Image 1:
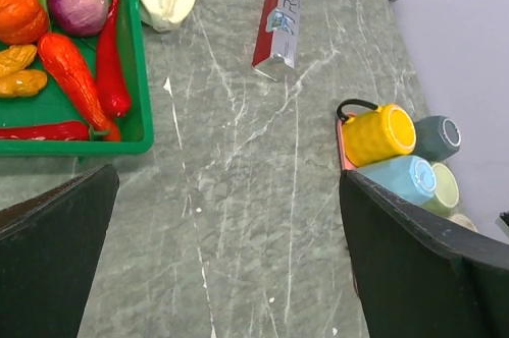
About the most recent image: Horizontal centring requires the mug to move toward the left.
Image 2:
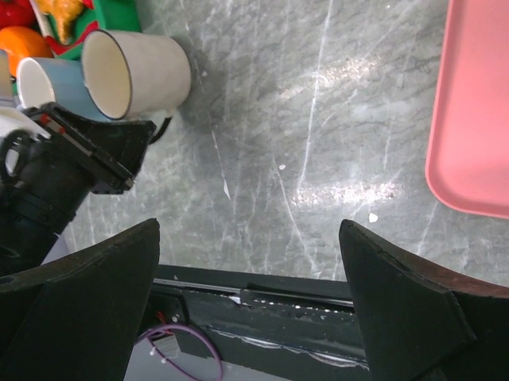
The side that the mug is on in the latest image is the left.
